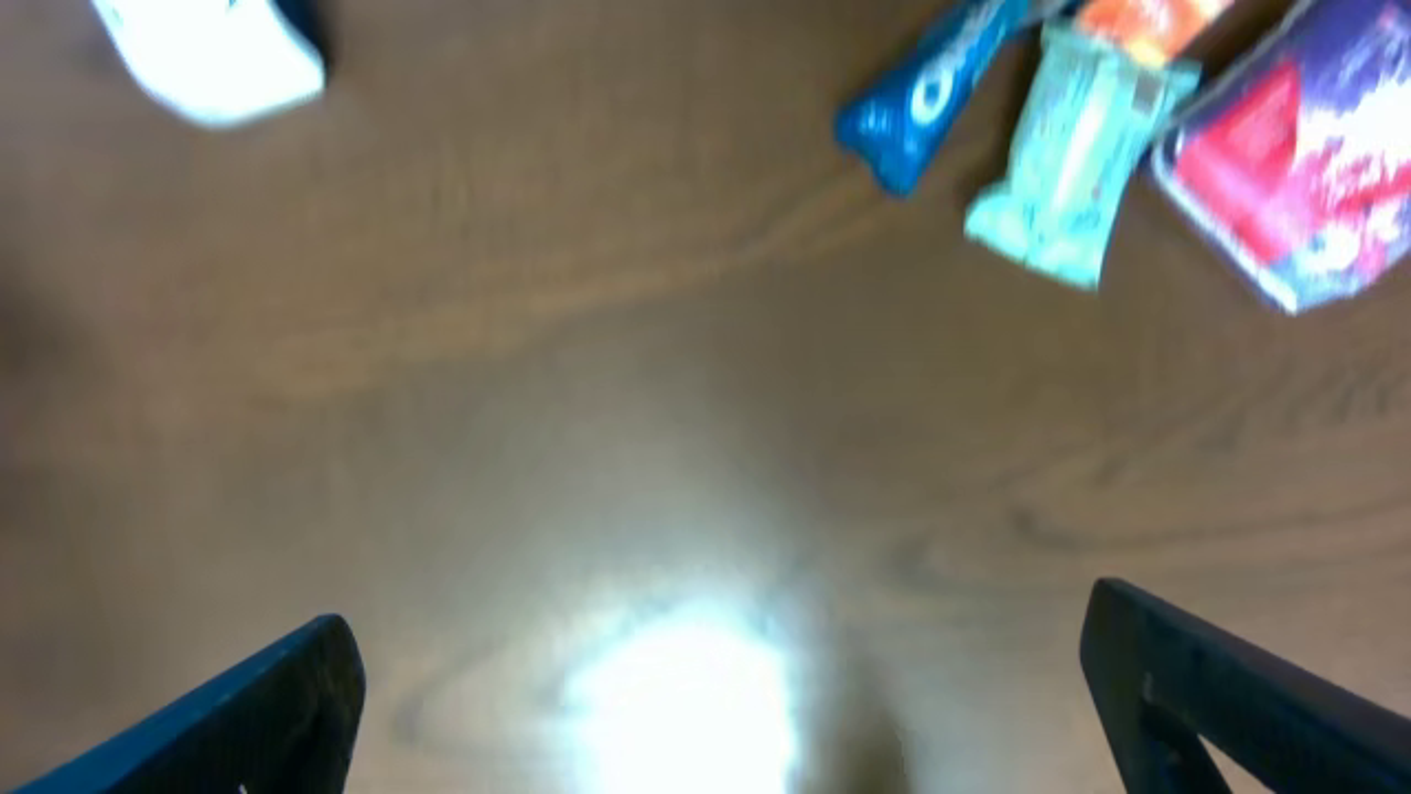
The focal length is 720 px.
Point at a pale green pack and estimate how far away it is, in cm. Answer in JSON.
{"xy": [1041, 217], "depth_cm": 39.2}
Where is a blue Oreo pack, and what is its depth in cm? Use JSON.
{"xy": [894, 122], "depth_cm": 39.3}
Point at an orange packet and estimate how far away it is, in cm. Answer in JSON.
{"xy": [1149, 43], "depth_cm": 38.6}
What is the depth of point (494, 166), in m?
0.444
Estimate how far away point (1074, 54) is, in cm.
38.4
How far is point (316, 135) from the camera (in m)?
0.451
